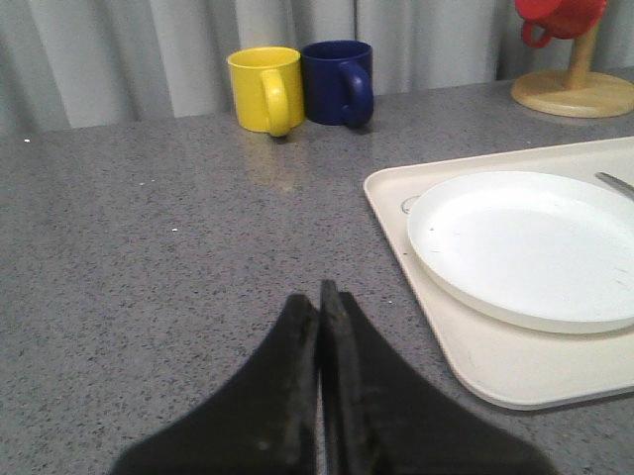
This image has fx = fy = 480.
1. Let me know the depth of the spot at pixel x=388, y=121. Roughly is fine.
60cm
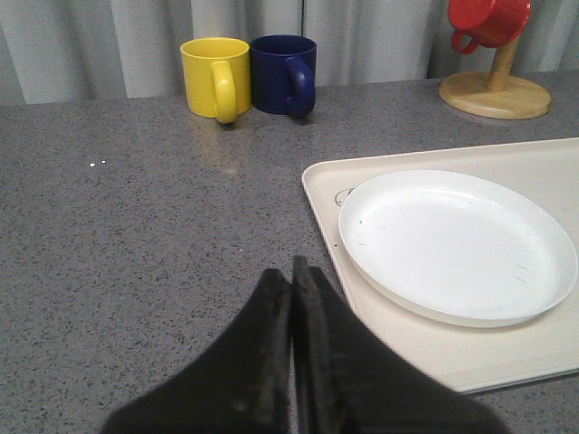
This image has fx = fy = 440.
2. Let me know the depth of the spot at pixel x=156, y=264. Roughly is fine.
36cm
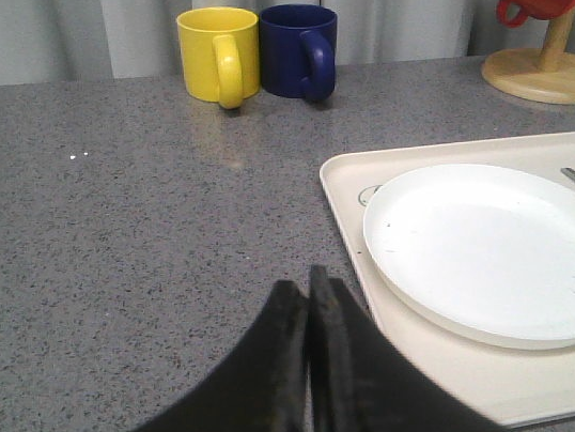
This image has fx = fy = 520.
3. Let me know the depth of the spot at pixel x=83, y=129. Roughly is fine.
54cm
